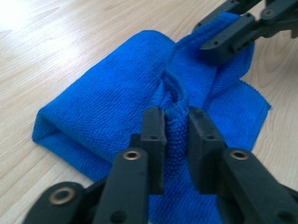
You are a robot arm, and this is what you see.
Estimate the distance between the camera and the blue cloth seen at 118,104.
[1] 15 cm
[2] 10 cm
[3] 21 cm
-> 1
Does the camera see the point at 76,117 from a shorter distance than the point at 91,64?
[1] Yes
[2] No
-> 1
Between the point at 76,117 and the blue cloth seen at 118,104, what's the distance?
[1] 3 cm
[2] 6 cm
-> 1
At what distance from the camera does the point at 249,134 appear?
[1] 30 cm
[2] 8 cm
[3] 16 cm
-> 3
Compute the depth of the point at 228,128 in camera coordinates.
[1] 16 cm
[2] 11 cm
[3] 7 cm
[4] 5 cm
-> 1
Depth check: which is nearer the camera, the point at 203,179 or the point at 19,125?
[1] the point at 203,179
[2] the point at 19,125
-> 1
